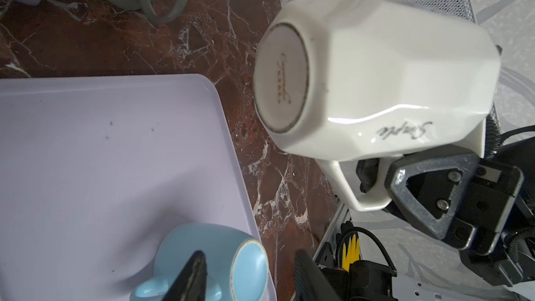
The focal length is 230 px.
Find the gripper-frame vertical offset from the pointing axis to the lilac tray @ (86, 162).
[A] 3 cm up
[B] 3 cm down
B

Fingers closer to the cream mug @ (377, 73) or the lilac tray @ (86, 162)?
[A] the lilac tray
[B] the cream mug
B

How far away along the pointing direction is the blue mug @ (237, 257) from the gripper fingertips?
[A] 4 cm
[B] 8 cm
B

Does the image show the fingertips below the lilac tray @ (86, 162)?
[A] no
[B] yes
B

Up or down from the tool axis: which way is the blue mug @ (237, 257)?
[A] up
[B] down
B

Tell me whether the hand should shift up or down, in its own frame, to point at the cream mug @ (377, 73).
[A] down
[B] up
B

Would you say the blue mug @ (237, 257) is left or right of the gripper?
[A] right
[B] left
B

